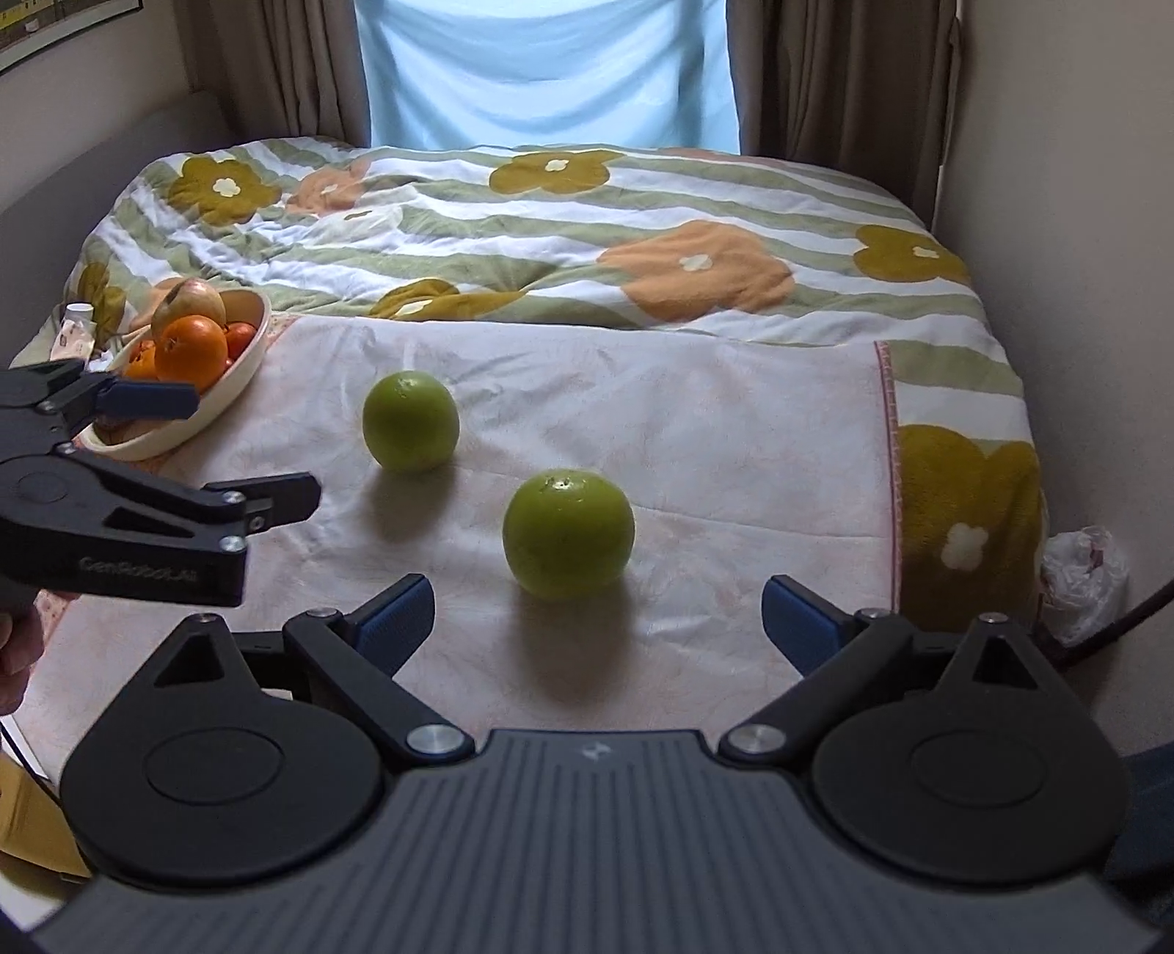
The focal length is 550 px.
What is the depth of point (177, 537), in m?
0.12
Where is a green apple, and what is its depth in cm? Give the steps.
Location: (569, 531)
Endpoints: (502, 534), (634, 534)
Apparent size = 634 - 502 = 132 px
True size ≈ 5.3 cm
Depth = focal length × true size / apparent size = 550 × 5.3 / 132 = 22.1 cm
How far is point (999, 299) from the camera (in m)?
0.82
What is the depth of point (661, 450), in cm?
29.1
